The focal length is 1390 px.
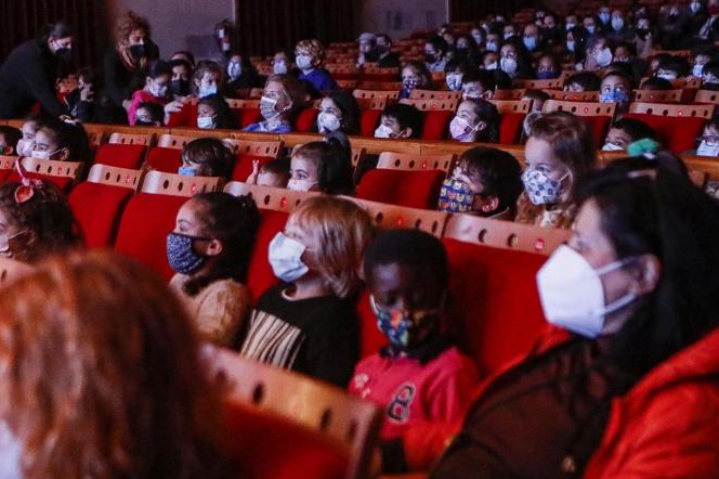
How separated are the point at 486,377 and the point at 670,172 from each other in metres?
0.69

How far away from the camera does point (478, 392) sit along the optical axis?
2.04 m

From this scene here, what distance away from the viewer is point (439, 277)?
2426mm

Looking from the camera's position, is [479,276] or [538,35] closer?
[479,276]

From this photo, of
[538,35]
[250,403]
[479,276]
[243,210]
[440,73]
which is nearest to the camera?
[250,403]

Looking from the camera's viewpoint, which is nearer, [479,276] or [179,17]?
[479,276]

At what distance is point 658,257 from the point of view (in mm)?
1852

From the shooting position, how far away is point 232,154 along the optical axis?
4.83m

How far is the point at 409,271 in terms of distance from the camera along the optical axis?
2.39 m

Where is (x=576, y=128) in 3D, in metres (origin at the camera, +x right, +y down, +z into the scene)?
(0.55, -0.28, 3.51)

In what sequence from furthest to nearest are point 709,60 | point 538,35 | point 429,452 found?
point 538,35 > point 709,60 > point 429,452

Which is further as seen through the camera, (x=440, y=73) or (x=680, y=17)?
(x=680, y=17)

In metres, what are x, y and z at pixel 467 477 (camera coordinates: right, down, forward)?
(0.15, 0.33, 1.95)

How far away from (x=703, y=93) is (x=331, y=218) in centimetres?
407

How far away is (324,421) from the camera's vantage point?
1565mm

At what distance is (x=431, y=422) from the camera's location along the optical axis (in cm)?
229

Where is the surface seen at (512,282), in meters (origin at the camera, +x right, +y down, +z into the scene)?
(0.27, 0.08, 2.51)

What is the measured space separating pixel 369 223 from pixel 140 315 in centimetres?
143

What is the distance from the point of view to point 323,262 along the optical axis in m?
2.75

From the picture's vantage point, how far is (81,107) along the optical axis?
27.7 feet

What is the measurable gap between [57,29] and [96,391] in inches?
267

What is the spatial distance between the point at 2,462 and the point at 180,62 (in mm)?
8413

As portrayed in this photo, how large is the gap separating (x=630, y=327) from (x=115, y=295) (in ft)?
2.60
